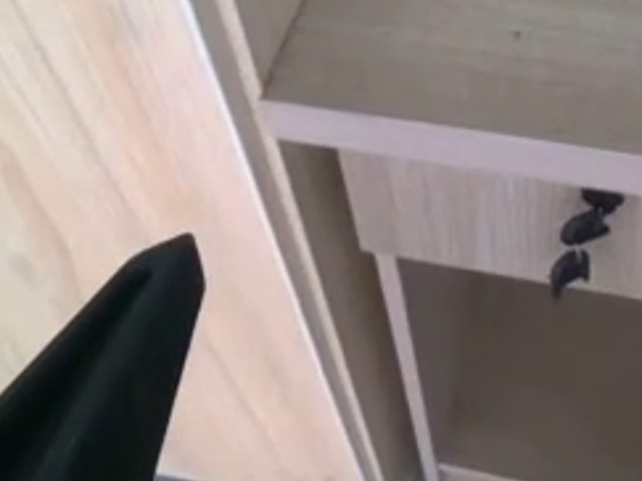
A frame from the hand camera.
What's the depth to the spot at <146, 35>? About 39.5 cm.
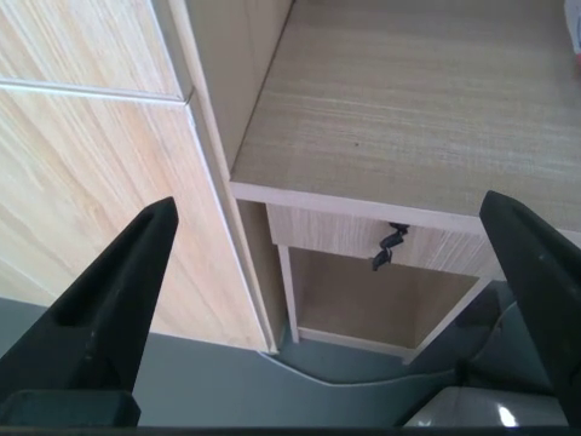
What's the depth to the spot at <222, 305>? About 64.9 cm.
